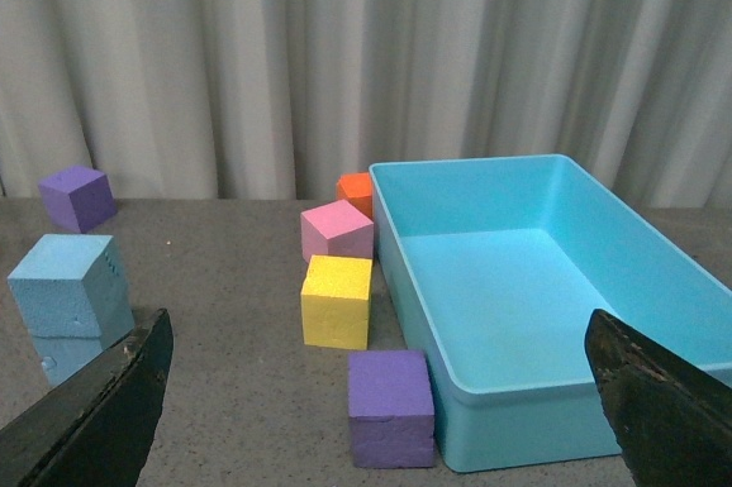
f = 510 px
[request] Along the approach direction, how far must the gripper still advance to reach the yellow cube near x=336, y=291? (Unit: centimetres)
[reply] about 26.9 cm
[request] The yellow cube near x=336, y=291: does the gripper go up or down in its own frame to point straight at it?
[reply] down
